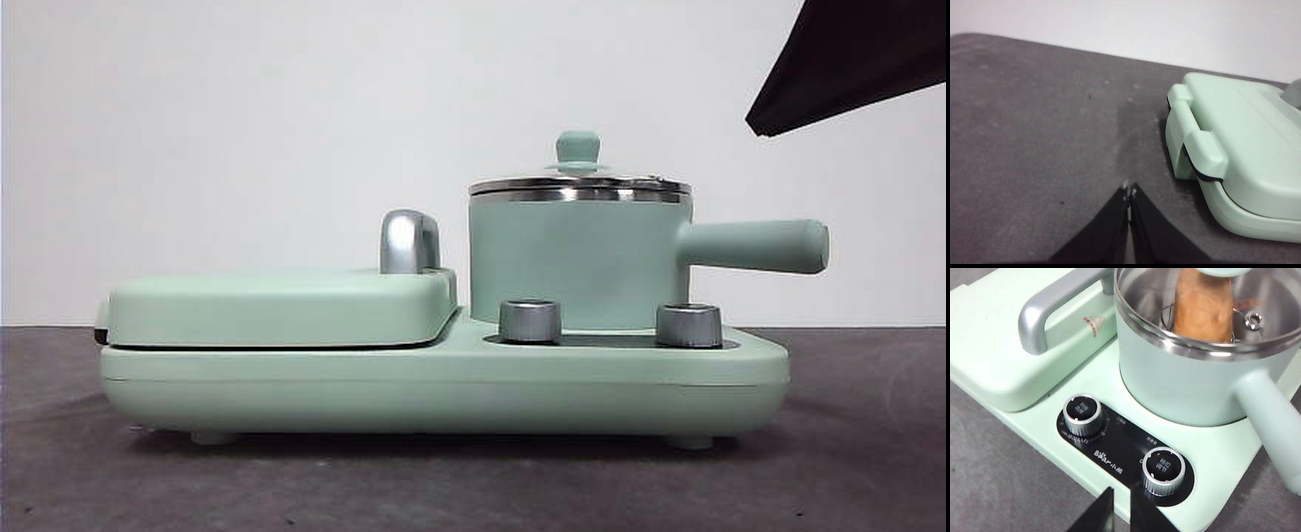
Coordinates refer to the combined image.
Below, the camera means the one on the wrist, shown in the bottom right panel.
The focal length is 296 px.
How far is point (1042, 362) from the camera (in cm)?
26.9
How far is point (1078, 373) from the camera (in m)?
0.302
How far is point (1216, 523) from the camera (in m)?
0.272
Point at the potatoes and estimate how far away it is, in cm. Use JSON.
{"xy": [1204, 304], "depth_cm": 23.5}
